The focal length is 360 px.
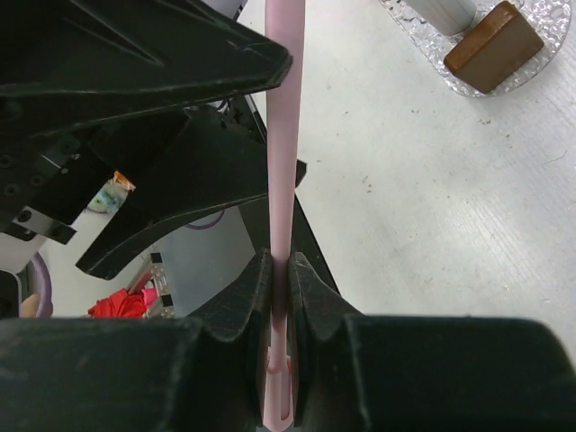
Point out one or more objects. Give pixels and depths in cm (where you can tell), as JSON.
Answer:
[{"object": "pale toothpaste tube", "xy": [441, 12]}, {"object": "toothbrush", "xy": [283, 135], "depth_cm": 12.3}]

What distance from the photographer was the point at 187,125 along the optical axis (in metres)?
0.195

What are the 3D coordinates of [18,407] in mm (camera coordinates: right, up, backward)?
(-22, -16, -28)

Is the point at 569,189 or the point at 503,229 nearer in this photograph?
the point at 569,189

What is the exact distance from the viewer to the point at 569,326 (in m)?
0.301

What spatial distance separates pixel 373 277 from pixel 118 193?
2.319 metres

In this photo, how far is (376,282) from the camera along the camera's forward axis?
1.461 ft

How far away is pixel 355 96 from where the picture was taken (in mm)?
469

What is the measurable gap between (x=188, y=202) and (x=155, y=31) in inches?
3.37

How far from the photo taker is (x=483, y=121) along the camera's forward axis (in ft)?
1.153

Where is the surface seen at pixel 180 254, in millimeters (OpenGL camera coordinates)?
(-253, -95, -849)

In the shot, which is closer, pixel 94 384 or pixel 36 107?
pixel 94 384

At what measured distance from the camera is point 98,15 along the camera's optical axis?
106 mm

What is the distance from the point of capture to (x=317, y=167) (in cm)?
52.2

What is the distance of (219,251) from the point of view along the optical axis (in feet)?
2.346

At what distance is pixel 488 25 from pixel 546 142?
119 millimetres

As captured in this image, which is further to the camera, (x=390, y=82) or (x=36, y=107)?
(x=390, y=82)

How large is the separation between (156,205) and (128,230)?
18 millimetres
